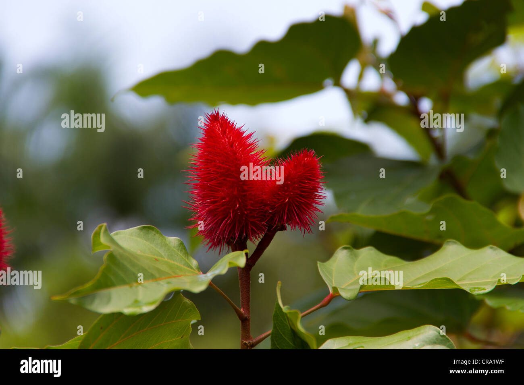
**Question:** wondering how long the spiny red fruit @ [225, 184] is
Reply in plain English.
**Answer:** Tip to tip, the spiny red fruit @ [225, 184] measures about 48 mm.

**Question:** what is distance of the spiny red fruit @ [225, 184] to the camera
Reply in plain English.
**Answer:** The camera sees the spiny red fruit @ [225, 184] at a depth of 201 mm.

